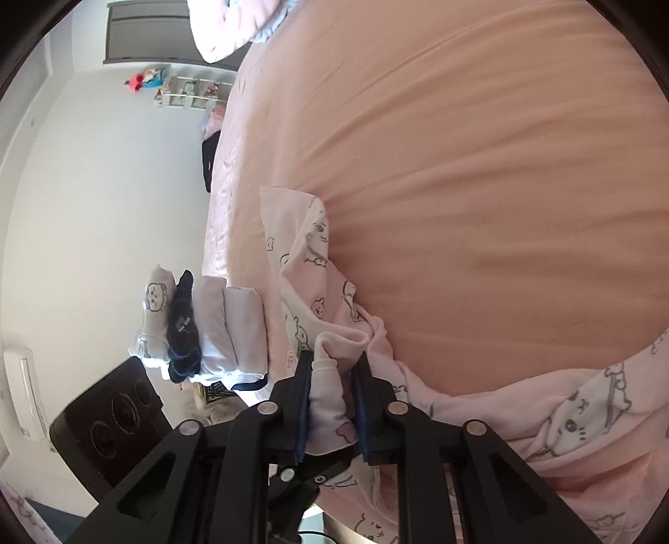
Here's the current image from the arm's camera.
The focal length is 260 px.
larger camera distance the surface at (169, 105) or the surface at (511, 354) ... surface at (169, 105)
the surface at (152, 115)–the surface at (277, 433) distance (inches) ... 106
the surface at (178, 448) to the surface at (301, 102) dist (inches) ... 15
